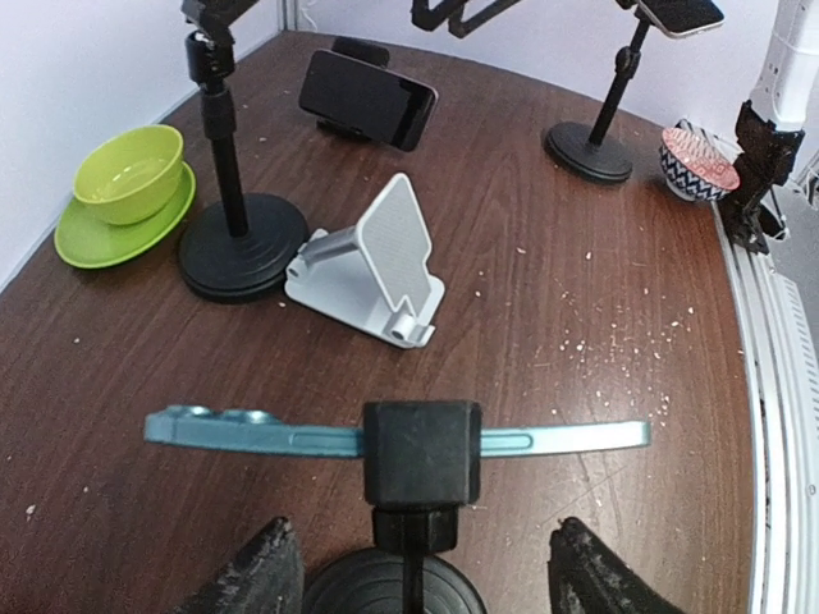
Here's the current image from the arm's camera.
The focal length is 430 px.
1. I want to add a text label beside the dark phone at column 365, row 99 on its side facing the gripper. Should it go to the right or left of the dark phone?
right
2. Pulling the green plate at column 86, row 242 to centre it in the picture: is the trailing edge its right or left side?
left
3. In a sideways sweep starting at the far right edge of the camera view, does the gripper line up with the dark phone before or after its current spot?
after
